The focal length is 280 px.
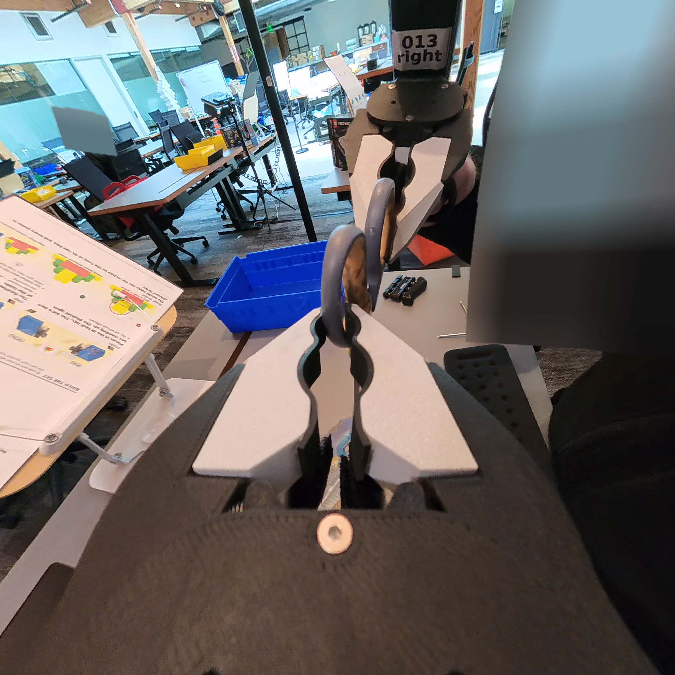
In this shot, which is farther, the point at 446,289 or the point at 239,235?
the point at 239,235

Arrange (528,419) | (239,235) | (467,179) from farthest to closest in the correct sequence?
(239,235), (528,419), (467,179)

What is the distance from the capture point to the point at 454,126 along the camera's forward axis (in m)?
0.205

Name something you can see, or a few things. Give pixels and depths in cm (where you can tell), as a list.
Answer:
- empty blue bin (270, 288)
- tilted stand (65, 310): 42.3 cm

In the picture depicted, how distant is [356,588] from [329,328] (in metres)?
0.091

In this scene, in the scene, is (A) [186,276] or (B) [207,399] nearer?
(B) [207,399]

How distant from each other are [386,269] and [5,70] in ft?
24.097

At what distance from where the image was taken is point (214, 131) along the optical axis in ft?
10.210

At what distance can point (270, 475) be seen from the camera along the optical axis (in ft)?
0.214

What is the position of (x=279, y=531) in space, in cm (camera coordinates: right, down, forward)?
(-1.0, 3.4, 4.9)

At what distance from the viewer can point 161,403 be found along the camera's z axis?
576 mm

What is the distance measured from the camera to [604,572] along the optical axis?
0.265m

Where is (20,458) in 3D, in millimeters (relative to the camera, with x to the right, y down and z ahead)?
(-368, 141, 329)

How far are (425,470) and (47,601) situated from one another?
0.605m

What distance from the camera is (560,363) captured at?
51.44 inches

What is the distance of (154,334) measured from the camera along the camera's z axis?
1.499 feet

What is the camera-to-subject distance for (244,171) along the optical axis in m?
3.021

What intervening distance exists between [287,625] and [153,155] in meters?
6.210
